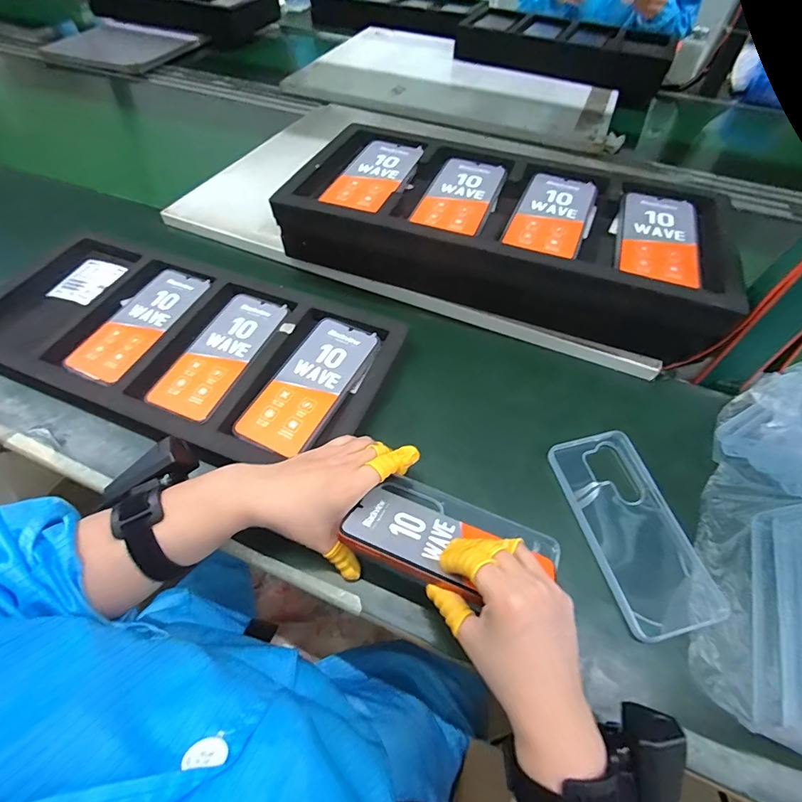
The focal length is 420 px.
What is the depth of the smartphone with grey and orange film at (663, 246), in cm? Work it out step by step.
Edge pixels: (658, 197), (658, 281)
True size across the line of sight ≈ 9.0 cm
Apparent size = 281 − 197 = 84 px
Depth = focal length × true size ÷ apparent size = 420 × 9.0 ÷ 84 = 45.0 cm
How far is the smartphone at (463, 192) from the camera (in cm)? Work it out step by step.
Edge pixels: (409, 221), (505, 170)
True size across the line of sight ≈ 12.7 cm
Apparent size = √((505 − 409)² + (221 − 170)²) = 109 px
Depth = focal length × true size ÷ apparent size = 420 × 12.7 ÷ 109 = 48.9 cm
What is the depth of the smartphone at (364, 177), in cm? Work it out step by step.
Edge pixels: (319, 201), (421, 148)
True size across the line of sight ≈ 14.1 cm
Apparent size = √((421 − 319)² + (201 − 148)²) = 115 px
Depth = focal length × true size ÷ apparent size = 420 × 14.1 ÷ 115 = 51.5 cm
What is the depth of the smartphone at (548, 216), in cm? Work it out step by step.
Edge pixels: (515, 208), (590, 227)
True size across the line of sight ≈ 8.7 cm
Apparent size = √((590 − 515)² + (227 − 208)²) = 77 px
Depth = focal length × true size ÷ apparent size = 420 × 8.7 ÷ 77 = 47.5 cm
